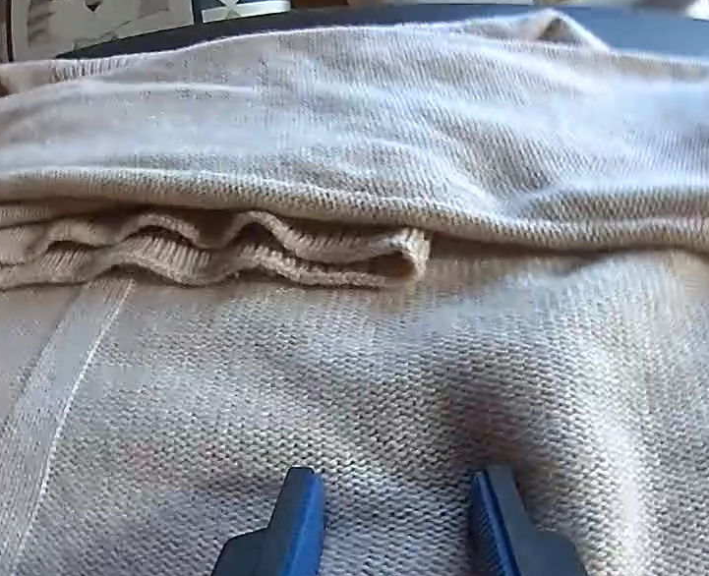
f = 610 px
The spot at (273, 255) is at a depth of 17.6 cm.
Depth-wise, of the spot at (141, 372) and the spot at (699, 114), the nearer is the spot at (141, 372).
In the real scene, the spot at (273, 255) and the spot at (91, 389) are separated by 6.5 cm, point to point.
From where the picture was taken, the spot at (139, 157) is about 19.5 cm away.
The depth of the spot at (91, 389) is 14.9 cm.
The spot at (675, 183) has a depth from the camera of 16.8 cm.
